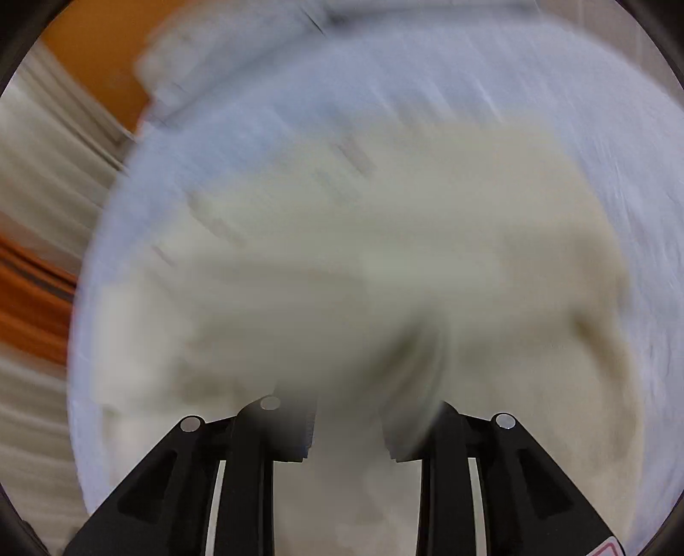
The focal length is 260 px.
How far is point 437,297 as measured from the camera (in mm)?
154

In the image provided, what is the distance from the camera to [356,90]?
0.953 feet

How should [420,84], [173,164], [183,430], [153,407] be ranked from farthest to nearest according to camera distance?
[173,164], [420,84], [153,407], [183,430]

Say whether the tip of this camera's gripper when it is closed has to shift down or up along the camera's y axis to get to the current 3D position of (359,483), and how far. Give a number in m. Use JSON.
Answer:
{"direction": "down", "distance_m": 0.072}

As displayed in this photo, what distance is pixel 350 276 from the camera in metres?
0.18

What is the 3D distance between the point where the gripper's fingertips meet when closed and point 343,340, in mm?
35

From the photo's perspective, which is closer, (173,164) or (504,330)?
(504,330)

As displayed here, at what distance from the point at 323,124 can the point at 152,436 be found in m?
0.40

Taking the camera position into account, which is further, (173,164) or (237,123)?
(173,164)

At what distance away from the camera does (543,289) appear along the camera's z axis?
5.09 inches

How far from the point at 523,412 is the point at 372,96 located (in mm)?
358

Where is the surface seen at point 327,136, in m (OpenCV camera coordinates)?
(-0.018, -0.168, 0.261)

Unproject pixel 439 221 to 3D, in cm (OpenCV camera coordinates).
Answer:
(6.7, -4.6, 17.3)

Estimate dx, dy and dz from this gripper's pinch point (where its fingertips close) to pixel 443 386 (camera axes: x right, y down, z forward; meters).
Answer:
(0.054, 0.018, 0.003)

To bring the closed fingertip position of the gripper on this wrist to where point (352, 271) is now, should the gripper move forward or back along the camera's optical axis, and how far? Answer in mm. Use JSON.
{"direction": "forward", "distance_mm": 53}

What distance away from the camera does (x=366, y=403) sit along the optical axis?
0.14 meters

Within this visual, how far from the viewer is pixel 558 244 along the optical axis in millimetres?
133

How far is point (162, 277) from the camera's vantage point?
27.7cm

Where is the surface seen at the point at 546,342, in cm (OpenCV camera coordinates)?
(11.7, 3.2, 11.8)

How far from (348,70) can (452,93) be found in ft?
0.71

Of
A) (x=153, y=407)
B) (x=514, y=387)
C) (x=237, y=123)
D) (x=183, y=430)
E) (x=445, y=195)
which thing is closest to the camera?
(x=183, y=430)

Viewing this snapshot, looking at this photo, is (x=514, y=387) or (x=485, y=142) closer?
(x=514, y=387)

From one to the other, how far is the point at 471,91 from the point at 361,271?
26.1 cm

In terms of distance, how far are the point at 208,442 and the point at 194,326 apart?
0.589 ft

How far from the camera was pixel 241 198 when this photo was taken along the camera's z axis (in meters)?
0.27

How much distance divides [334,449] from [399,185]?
19.3 centimetres

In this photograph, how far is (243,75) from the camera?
1.677 ft
